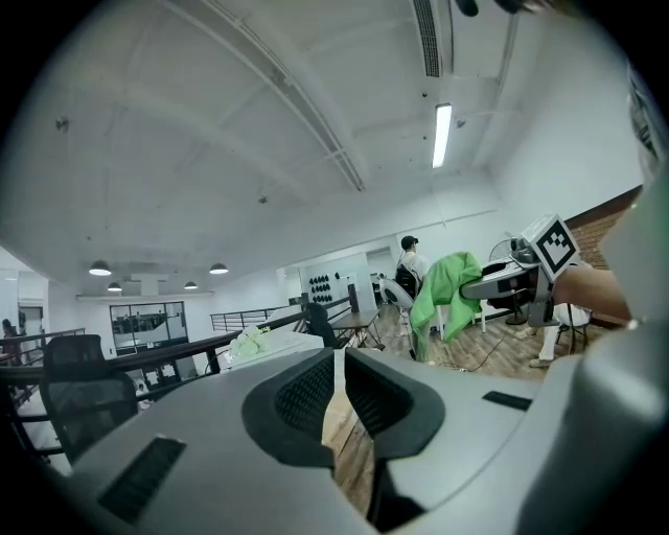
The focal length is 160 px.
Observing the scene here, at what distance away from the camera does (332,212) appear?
3.818m

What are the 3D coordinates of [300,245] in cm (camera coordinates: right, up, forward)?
(-95.3, 60.6, 410.8)

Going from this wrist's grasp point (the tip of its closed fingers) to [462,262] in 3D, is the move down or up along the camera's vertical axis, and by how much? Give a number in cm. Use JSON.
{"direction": "up", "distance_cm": 6.2}

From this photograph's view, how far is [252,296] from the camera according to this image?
5.219 meters

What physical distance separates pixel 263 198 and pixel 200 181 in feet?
4.869

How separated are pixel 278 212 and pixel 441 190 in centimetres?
418.2

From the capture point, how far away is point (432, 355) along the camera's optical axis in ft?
6.489

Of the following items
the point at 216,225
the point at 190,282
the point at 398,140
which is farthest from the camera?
the point at 190,282

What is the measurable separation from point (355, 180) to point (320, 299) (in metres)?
4.465

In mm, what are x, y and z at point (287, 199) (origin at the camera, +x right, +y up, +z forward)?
(-1202, 1710, 3651)

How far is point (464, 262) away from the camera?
0.742 ft

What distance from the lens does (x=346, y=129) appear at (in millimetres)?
1891

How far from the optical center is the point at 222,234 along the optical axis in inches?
164.89

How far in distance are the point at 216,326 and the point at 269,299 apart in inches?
155.44

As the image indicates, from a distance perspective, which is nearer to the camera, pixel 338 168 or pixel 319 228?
pixel 338 168

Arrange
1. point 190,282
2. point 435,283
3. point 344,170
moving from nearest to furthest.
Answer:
point 435,283
point 344,170
point 190,282

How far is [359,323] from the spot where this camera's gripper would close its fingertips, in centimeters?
209.9

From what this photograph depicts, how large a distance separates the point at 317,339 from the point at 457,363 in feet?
6.843

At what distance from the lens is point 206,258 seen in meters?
4.787

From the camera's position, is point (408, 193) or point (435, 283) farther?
point (408, 193)

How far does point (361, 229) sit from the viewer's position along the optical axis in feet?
11.677

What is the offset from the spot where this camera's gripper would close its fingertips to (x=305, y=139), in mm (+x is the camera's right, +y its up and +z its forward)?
(-504, 2132, 2011)

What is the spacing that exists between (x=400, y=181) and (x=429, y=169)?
0.725 metres

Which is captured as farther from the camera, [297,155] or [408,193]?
[408,193]

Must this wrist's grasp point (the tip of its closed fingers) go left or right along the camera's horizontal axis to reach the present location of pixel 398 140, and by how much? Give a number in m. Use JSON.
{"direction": "right", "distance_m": 1.095}

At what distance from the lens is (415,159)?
2745 millimetres

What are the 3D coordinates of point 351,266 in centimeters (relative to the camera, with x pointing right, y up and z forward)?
(54.3, 3.1, 560.6)
